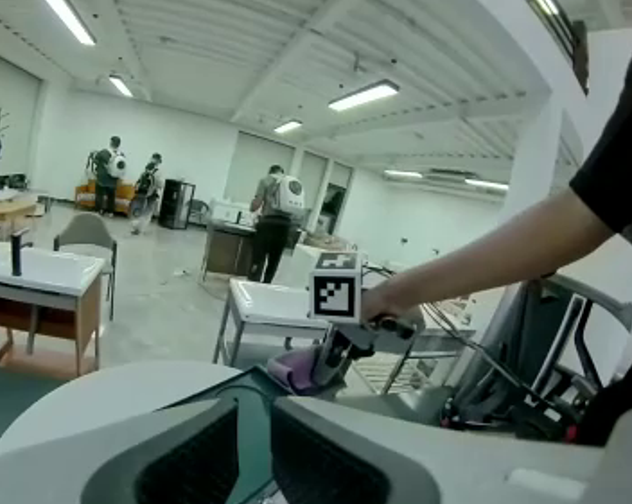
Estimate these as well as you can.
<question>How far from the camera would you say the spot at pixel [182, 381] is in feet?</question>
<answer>1.3 feet</answer>
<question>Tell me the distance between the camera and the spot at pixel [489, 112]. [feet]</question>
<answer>8.6 feet</answer>
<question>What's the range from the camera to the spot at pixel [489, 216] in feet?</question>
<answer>15.8 feet</answer>
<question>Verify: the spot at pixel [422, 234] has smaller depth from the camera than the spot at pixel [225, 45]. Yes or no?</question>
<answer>No</answer>
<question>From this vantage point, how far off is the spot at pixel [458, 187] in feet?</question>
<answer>16.5 feet</answer>
